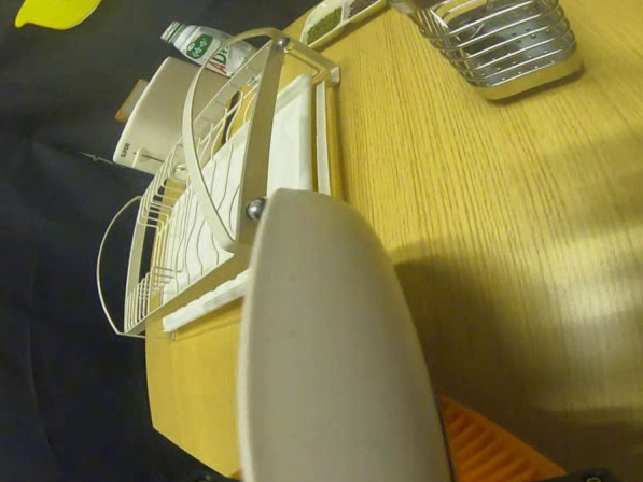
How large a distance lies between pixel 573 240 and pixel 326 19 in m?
0.437

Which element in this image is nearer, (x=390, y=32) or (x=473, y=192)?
(x=473, y=192)

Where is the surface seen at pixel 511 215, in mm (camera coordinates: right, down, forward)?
(93, -16, 157)

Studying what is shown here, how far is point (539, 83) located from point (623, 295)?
133 millimetres

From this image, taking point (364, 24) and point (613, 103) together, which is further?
point (364, 24)

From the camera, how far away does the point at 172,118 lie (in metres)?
0.446

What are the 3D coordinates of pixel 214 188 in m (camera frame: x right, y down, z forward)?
(-0.139, -0.077, 0.438)

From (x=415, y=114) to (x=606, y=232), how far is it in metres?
0.161

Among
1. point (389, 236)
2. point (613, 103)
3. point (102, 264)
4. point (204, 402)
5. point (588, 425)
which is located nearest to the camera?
point (588, 425)

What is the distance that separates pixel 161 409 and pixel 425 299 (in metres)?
0.594

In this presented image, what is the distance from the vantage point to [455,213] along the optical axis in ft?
0.604

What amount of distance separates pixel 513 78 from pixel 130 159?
1.624 feet

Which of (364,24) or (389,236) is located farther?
(364,24)

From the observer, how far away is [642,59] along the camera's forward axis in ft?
0.348

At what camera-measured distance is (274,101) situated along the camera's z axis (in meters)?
0.234

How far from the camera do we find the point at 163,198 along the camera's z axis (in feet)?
1.888

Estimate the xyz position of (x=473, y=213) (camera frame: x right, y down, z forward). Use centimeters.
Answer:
(8.0, -1.8, 17.5)

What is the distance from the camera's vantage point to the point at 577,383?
109mm

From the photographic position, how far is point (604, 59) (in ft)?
0.412

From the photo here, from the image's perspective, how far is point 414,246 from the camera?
20.1cm

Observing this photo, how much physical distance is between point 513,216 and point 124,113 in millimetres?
555

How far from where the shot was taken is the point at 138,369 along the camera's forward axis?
71.1 centimetres

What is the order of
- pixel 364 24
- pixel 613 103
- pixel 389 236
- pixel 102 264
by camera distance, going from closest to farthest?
pixel 613 103
pixel 389 236
pixel 364 24
pixel 102 264
